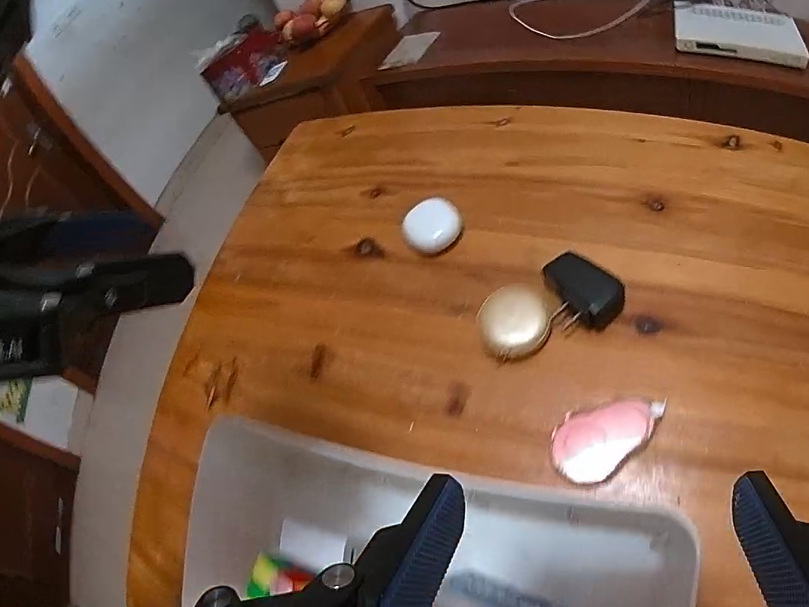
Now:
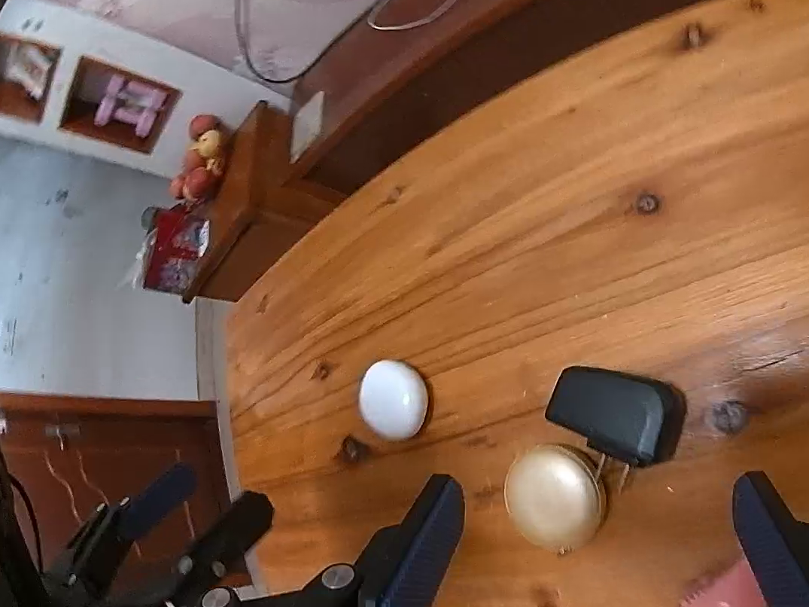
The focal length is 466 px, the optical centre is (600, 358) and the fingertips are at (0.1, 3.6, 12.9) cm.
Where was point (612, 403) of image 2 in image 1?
[585, 279]
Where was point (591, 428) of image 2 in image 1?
[567, 284]
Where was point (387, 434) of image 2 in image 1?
[413, 243]
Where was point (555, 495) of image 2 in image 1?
[519, 316]
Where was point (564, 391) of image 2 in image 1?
[558, 262]
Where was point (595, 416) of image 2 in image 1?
[572, 280]
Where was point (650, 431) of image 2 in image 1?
[601, 302]
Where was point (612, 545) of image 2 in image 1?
[530, 372]
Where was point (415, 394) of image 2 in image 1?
[452, 228]
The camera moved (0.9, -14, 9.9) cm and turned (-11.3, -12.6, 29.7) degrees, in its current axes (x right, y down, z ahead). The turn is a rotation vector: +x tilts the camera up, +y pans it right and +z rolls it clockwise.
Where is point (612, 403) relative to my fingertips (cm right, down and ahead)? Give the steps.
In image 1: (585, 279)
Lens distortion: small
Without the rotation = (585, 279) rotated by (11.3, 12.6, -29.7) degrees = (622, 175)
Parallax in y = 175 - 403 = -228 px
Pixels from centre = 175 - 358 = -183 px
Depth = (focal length * move down - pixels from centre * move ahead) / parallax = (466 * (-14) - (-183) * 9.9) / (-228) = (-6524 - (-1811.7)) / (-228) = -4712.3 / (-228) = 20.7 cm
Right of the camera = (x - centre x) * depth / focal length = (612 - 600) * 20.7 / 466 = 0.5 cm
Down from the camera = (y - centre y) * depth / focal length = (403 - 358) * 20.7 / 466 = 2.0 cm
Offset = (right, down, depth) - fingertips = (0.5, 2.0, 20.7) - (0.1, 3.6, 12.9) = (0.4, -1.6, 7.8) cm
Would closing now pinch that exact spot? no
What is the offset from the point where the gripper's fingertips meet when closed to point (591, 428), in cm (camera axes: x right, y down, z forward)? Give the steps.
In image 1: (567, 284)
Lens distortion: small
Without the rotation = (567, 284) rotated by (11.3, 12.6, -29.7) degrees = (608, 191)
Parallax in y = 191 - 428 = -237 px
Pixels from centre = 191 - 358 = -167 px
Depth = (focal length * move down - pixels from centre * move ahead) / parallax = (466 * (-14) - (-167) * 9.9) / (-237) = (-6524 - (-1653.3)) / (-237) = -4870.7 / (-237) = 20.6 cm
Right of the camera = (x - centre x) * depth / focal length = (591 - 600) * 20.6 / 466 = -0.4 cm
Down from the camera = (y - centre y) * depth / focal length = (428 - 358) * 20.6 / 466 = 3.1 cm
Offset = (right, down, depth) - fingertips = (-0.4, 3.1, 20.6) - (0.1, 3.6, 12.9) = (-0.5, -0.5, 7.7) cm
Would closing now pinch that exact spot? no
